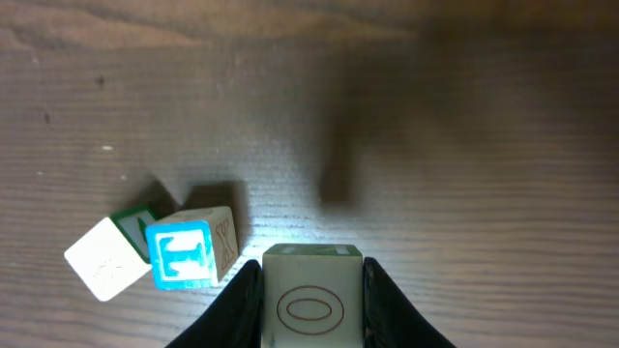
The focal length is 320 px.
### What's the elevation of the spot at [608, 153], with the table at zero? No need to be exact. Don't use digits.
Zero centimetres.

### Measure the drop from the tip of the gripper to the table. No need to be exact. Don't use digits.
Seven centimetres.

